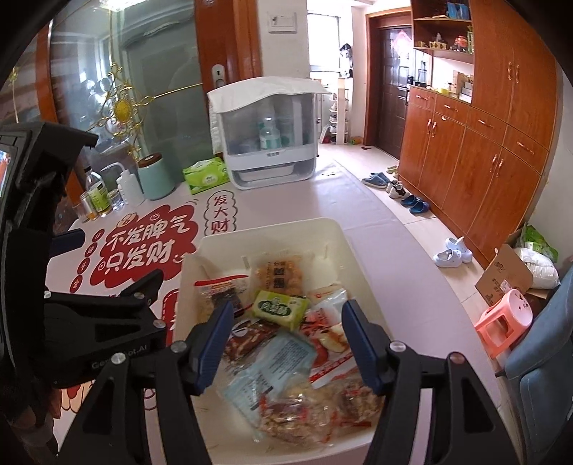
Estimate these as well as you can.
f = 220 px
<question>Compute the depth of the surface at (x=175, y=338) in camera coordinates.
(A) 43.8cm
(B) 21.3cm</question>
<answer>(B)</answer>
<question>From where this photo was taken, how far away is the surface at (x=156, y=338)?
(A) 18.5cm
(B) 9.7cm
(C) 35.5cm
(D) 68.1cm</question>
<answer>(B)</answer>
<question>Can you tell if the surface at (x=287, y=127) is more than 100cm away from the camera?
(A) No
(B) Yes</question>
<answer>(A)</answer>
<question>Tell me if the surface at (x=316, y=281) is beyond 21cm from the camera.
(A) No
(B) Yes</question>
<answer>(B)</answer>
<question>Find which of the surface at (x=229, y=343) and the surface at (x=125, y=253) lies farther from the camera.
(A) the surface at (x=229, y=343)
(B) the surface at (x=125, y=253)</question>
<answer>(B)</answer>
